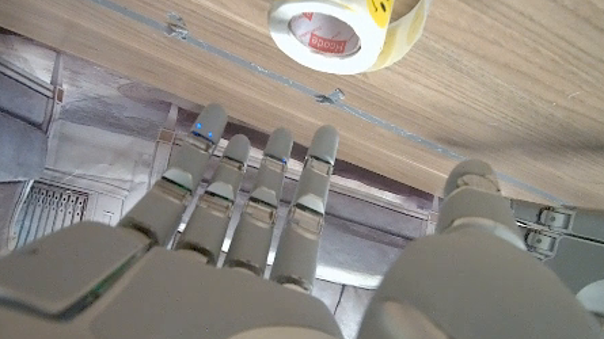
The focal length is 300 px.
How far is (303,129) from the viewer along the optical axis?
0.509 metres

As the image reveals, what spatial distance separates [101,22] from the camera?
330 mm

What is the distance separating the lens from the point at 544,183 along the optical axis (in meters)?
0.417

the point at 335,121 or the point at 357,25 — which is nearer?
the point at 357,25

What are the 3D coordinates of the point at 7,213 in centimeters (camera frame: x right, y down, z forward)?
(-50.6, 7.0, 47.6)

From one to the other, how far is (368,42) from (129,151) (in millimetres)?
488

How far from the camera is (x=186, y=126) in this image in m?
0.558

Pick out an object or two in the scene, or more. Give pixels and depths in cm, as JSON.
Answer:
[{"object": "sticker roll", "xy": [349, 6], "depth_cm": 15.0}, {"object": "brown wood-grain table", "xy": [546, 80], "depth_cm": 21.6}]

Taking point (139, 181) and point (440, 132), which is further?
point (139, 181)

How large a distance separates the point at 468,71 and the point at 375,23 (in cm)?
10.7

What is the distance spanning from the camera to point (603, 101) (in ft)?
0.721

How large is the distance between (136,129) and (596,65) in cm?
57.6

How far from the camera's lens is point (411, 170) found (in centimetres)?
56.4

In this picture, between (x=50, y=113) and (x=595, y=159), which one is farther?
(x=50, y=113)

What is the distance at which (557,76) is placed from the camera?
0.684ft

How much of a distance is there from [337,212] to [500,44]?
459mm

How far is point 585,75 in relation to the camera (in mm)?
200

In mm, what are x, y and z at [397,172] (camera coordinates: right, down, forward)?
(189, 9, 625)
